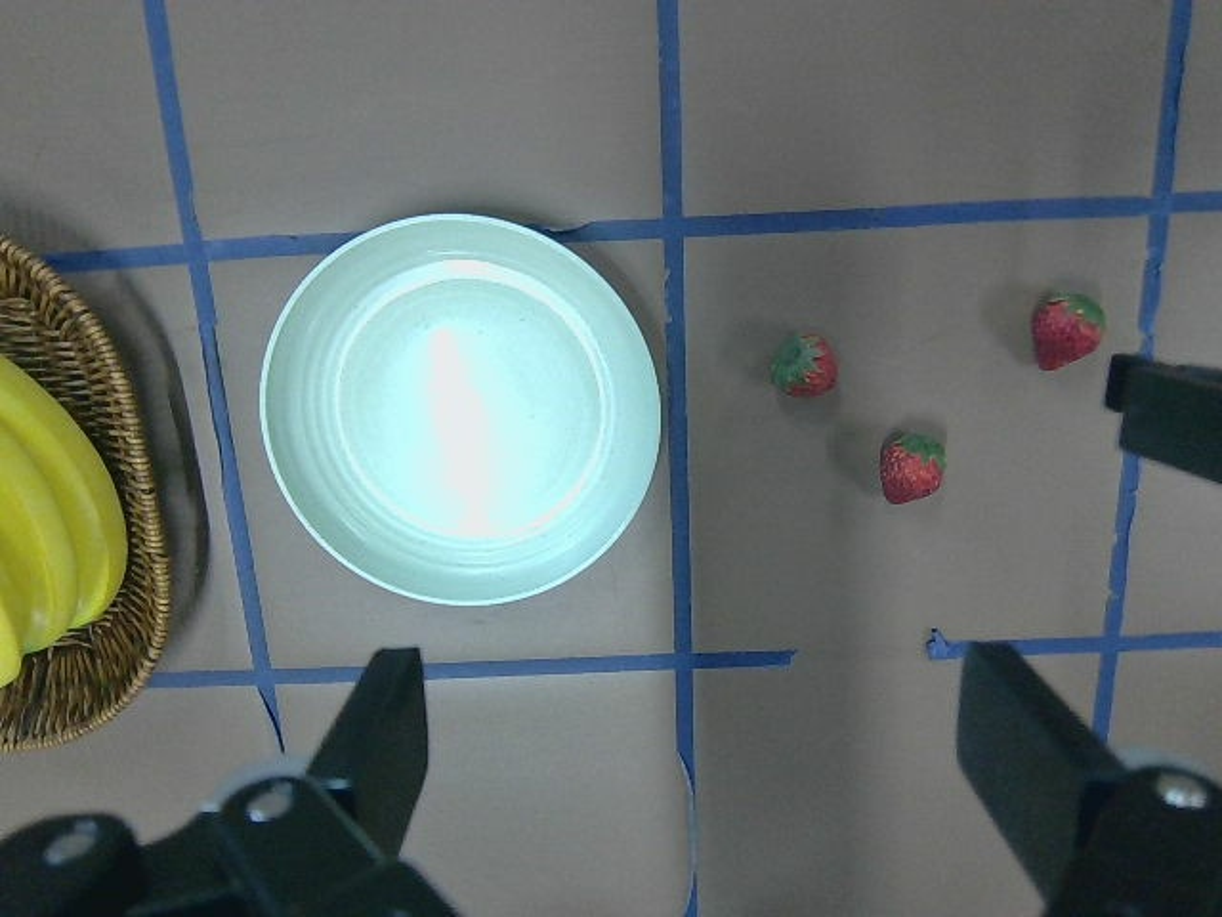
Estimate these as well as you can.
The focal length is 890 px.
Input: Claim one: the small red strawberry at x=1066, y=325 is bigger than the plate at x=461, y=409. Claim two: the plate at x=461, y=409 is bigger than the small red strawberry at x=1066, y=325. Which claim is false, claim two or claim one?
Output: Claim one
Input: If you need the shorter item, which of the plate at x=461, y=409 or the small red strawberry at x=1066, y=325 should you not choose?
Output: The plate
